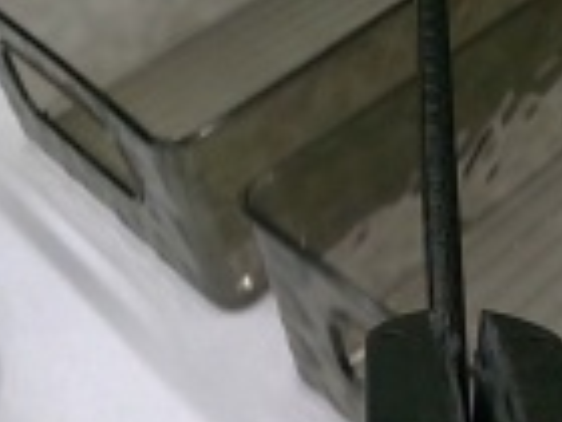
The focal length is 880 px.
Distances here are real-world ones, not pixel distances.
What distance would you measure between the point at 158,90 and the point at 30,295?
0.118 metres

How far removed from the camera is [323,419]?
0.855 ft

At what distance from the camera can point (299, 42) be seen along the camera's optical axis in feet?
1.324

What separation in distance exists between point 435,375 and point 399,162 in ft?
0.594

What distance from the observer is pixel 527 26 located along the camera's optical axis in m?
0.270

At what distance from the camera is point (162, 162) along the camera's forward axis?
25.3 centimetres

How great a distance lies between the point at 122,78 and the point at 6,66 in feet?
0.258

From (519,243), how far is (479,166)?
0.100 feet

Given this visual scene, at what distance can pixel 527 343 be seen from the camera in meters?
0.090

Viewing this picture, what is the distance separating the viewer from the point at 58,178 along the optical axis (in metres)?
0.369

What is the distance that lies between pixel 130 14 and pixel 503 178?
0.185 meters

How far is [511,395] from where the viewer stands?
3.18 inches

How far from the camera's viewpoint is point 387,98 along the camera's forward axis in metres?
0.244

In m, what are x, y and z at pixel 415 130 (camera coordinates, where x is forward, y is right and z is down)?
(0.259, 0.040, -0.023)

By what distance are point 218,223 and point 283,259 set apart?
0.189ft

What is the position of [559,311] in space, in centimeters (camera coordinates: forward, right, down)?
(27.2, 9.0, 3.2)

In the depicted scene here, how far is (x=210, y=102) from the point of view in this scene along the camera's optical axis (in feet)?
1.267

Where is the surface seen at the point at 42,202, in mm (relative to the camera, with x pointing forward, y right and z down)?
(361, -93, -2)
